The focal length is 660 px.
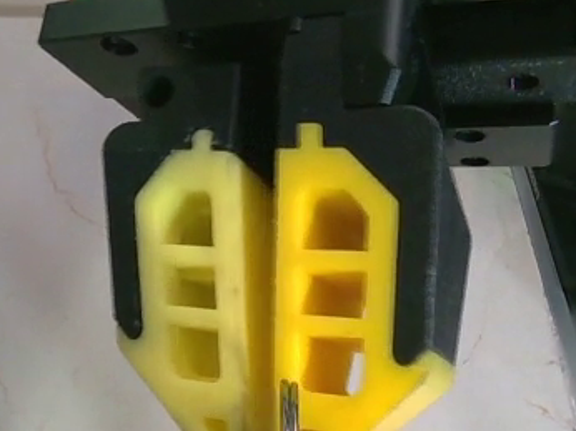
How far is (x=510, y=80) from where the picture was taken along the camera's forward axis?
0.407ft

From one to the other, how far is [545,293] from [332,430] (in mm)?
261

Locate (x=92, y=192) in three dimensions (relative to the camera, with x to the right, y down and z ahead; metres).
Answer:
(-0.122, -0.014, 0.407)

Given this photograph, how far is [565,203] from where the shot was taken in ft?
1.240

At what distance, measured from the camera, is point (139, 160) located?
4.48 inches

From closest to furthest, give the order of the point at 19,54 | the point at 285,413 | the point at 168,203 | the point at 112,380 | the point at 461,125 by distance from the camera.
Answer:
the point at 285,413
the point at 168,203
the point at 461,125
the point at 112,380
the point at 19,54

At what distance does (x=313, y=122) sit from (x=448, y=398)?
0.215 m

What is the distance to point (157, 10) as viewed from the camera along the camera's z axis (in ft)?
0.380

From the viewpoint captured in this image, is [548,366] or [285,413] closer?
[285,413]

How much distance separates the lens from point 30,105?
0.496 m

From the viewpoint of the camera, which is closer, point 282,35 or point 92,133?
point 282,35

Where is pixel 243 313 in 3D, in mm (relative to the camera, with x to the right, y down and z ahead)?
(-7, 16, 109)

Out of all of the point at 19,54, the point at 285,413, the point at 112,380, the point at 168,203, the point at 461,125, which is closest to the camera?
the point at 285,413

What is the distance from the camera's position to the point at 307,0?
106 mm

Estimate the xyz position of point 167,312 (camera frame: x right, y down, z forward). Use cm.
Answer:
(-2.1, 1.7, 11.3)

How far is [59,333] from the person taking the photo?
0.316 meters

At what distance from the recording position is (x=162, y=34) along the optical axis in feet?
0.379

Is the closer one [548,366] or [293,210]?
[293,210]

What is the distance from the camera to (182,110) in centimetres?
11.4

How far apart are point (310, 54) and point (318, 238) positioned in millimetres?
30

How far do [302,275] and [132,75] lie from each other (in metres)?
0.056

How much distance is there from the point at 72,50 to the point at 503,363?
0.805 feet

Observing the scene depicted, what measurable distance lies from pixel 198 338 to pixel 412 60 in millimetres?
60
